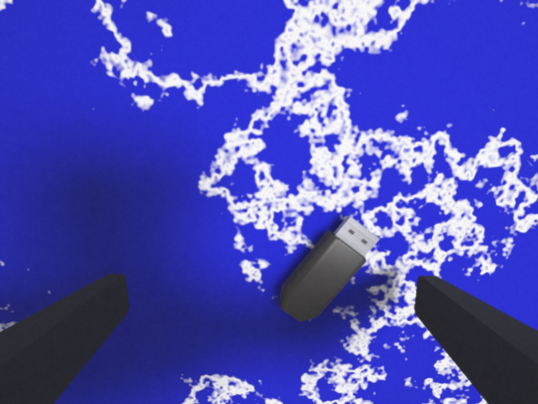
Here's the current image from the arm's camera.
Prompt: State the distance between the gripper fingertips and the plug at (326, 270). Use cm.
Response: 2

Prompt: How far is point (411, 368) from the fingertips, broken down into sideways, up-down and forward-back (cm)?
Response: 6 to the right, then 4 down, then 1 forward

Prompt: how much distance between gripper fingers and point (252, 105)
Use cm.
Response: 7

